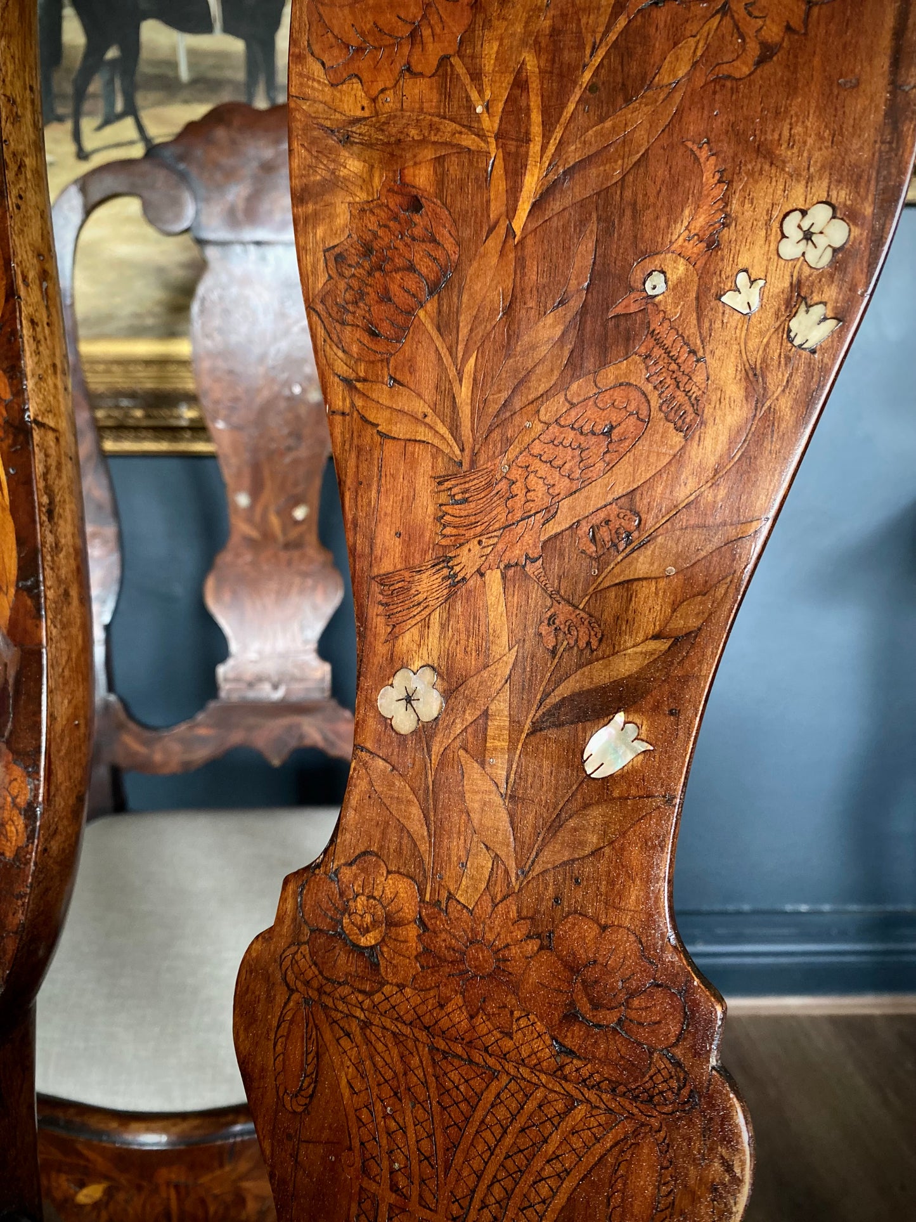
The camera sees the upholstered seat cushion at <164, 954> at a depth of 83.4 centimetres.
